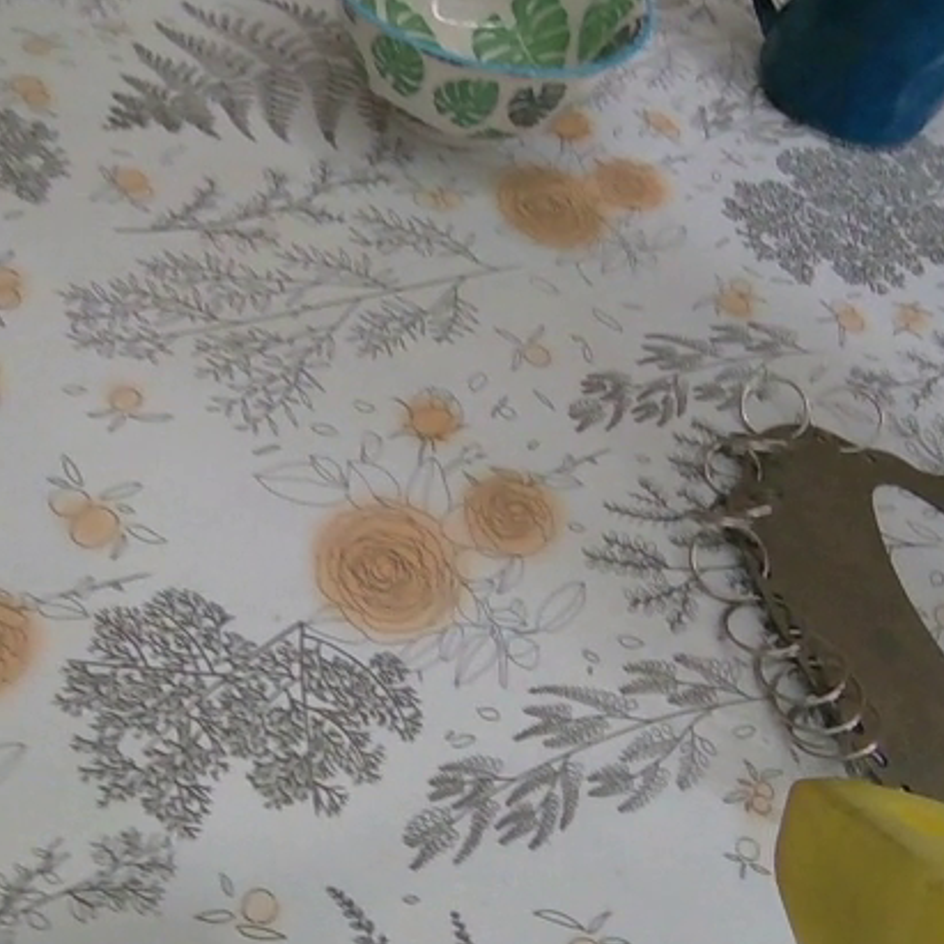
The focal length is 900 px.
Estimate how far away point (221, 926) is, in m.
0.189
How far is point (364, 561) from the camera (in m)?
0.242
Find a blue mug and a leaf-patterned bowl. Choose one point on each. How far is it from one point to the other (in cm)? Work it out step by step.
Blue mug: pixel (878, 35), depth ≈ 36.0 cm
Leaf-patterned bowl: pixel (524, 51), depth ≈ 36.2 cm
Offset in the image plane ≈ 14.4 cm
Depth offset = 36.2 − 36.0 = 0.2 cm
Total distance = √(offset in the image plane² + depth offset²) = √(14.4² + 0.2²) = 14.4 cm
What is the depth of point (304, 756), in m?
0.211
